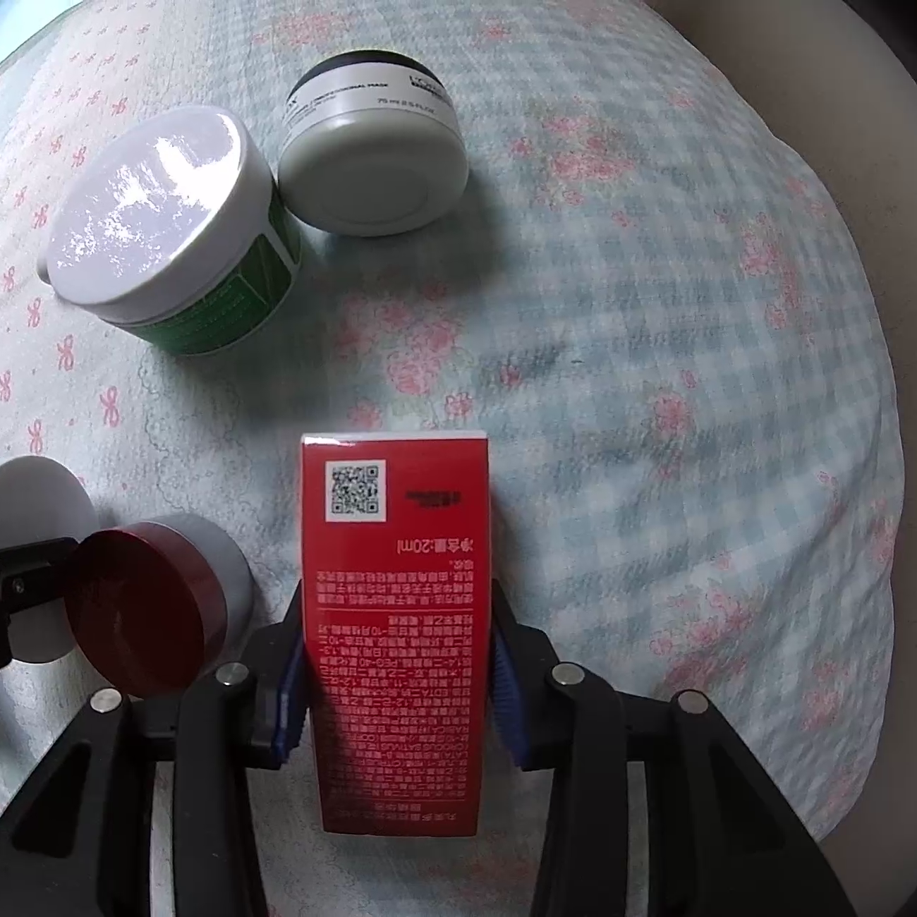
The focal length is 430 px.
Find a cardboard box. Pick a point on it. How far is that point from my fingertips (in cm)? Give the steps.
Where the fingertips would meet: at (399, 600), depth ≈ 12.9 cm
Cardboard box: at (393, 511), depth ≈ 8.8 cm
Forward = object depth - fingertip depth = 8.8 - 12.9 = -4.1 cm
Right of the fingertips ≈ -0.2 cm
Down from the fingertips ≈ -3.0 cm
Straight-line distance = sqrt(forward^2 + right^2 + down^2) = sqrt((-4.1)^2 + (-0.2)^2 + (-3.0)^2) = 5.1 cm
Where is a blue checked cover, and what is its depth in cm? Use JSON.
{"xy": [640, 298], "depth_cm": 11.9}
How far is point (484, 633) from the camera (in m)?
0.09
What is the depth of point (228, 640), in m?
0.11
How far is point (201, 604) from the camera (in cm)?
9.8
